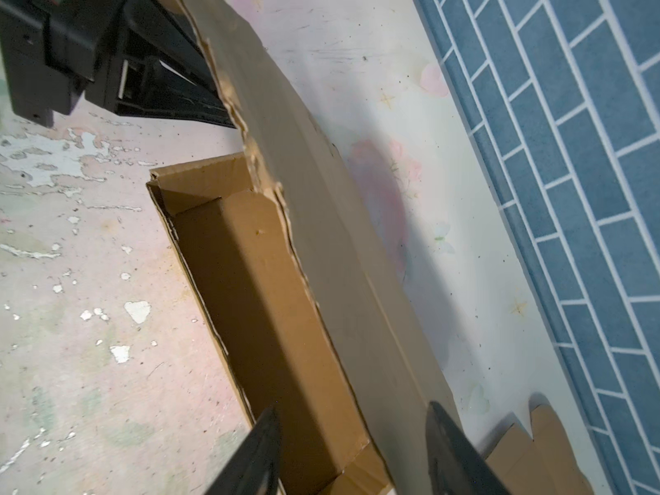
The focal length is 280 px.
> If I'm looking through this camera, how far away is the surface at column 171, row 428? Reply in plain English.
Depth: 25.0 cm.
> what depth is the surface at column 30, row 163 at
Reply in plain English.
Around 27.1 cm.
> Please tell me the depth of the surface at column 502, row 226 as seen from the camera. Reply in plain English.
Estimated at 39.8 cm.
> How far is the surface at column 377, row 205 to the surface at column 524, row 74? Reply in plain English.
Close to 25.4 cm.
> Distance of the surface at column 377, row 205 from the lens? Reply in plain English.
Somewhere near 35.3 cm.
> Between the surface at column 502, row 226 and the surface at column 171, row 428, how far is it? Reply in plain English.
approx 45.9 cm
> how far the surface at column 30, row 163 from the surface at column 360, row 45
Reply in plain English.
roughly 38.7 cm
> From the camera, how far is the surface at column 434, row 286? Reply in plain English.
Roughly 34.8 cm.
